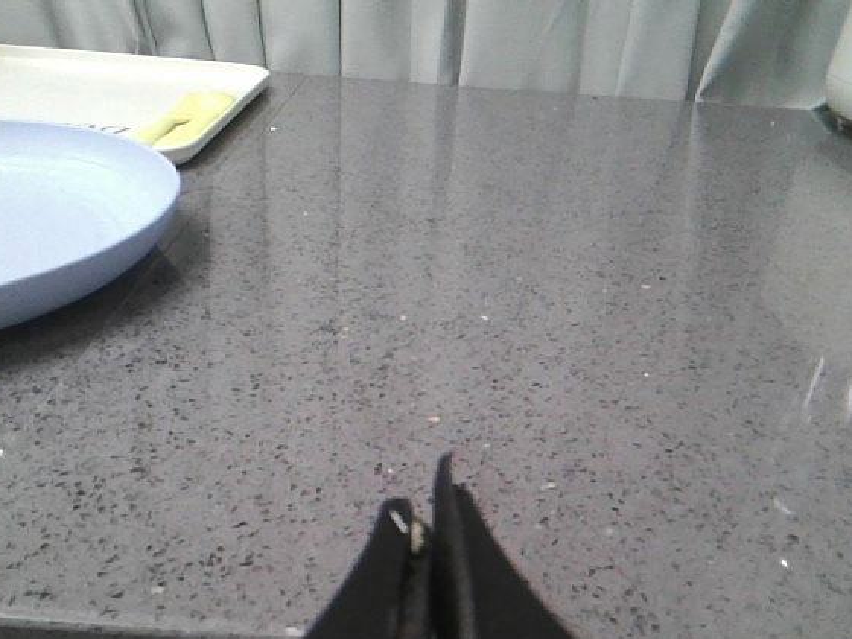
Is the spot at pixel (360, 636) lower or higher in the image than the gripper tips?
lower
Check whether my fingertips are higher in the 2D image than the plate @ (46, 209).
no
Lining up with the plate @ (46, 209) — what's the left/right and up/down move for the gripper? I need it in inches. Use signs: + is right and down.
(-7.4, -0.1)
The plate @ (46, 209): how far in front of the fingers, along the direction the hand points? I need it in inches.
10.9
